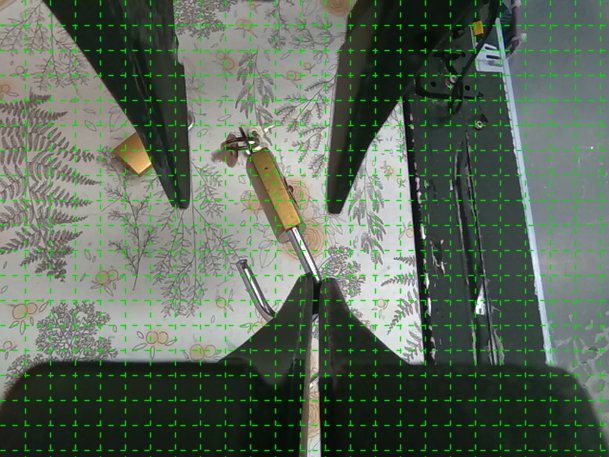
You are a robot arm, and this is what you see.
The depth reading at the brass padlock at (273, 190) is 148 mm.
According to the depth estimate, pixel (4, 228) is 321 mm from the camera.
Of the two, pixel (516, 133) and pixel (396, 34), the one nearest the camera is pixel (396, 34).
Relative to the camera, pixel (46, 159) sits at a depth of 338 mm.
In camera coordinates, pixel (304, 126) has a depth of 389 mm.
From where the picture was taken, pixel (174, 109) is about 140 mm away.
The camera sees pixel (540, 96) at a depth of 452 mm.
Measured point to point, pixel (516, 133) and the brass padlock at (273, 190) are 384 mm apart.
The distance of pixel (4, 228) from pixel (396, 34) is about 337 mm.
